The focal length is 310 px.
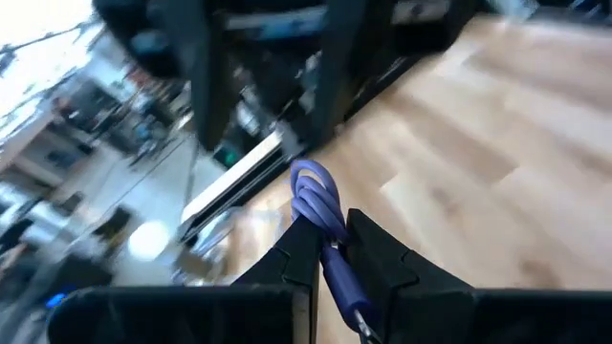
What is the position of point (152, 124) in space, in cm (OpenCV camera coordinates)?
(-264.8, -85.4, 524.2)

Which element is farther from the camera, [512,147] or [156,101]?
[156,101]

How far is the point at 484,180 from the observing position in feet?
1.117

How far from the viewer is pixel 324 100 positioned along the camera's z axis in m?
0.126

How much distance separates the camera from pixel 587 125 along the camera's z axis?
1.004ft

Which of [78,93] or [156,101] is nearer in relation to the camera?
[78,93]

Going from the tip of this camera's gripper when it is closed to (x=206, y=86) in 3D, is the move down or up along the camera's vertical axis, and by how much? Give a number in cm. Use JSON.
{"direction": "up", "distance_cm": 5.8}

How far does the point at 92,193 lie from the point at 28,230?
5.573 ft

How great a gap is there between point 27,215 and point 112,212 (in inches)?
31.13

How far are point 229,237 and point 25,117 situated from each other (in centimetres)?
537.6

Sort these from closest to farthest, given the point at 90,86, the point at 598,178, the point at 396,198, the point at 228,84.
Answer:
the point at 228,84, the point at 598,178, the point at 396,198, the point at 90,86

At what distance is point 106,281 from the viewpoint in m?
3.063

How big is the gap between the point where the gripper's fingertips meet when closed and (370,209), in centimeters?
32.0

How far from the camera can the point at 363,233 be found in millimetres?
85

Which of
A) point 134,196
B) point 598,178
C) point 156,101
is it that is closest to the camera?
point 598,178

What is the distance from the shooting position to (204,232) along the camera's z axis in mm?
585

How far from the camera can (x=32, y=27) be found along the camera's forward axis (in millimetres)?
4118

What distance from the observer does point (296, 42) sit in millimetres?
160

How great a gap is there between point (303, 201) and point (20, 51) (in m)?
5.824

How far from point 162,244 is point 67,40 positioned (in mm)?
5433

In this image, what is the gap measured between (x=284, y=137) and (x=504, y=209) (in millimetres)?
447

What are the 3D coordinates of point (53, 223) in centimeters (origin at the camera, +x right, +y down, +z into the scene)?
(-298.0, 56.4, 357.7)

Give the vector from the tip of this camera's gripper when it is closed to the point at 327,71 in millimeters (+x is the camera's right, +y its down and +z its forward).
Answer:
(-2, -62, 18)

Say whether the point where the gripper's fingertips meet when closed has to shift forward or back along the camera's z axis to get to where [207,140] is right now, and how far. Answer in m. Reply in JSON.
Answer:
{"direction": "forward", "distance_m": 0.022}

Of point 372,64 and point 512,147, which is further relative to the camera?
point 512,147

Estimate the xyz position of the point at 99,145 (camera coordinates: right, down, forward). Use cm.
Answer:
(-332.5, -46.5, 490.1)

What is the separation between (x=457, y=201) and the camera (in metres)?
0.346
